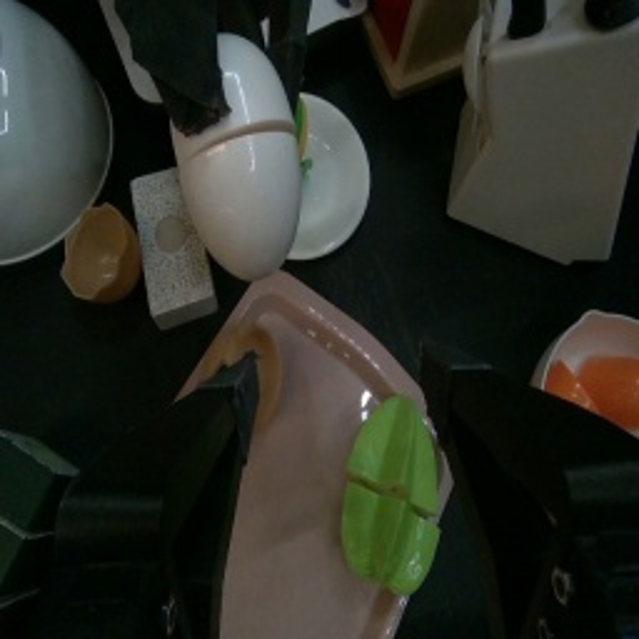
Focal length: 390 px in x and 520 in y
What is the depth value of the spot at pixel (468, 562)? Maybe 0.269m.
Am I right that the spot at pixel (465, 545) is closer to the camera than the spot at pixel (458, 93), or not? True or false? True
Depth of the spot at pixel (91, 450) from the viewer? Looks like 0.266m.
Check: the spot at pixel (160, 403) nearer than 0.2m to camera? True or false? False
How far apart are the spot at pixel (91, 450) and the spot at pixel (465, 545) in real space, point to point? Straight line: 0.263m.
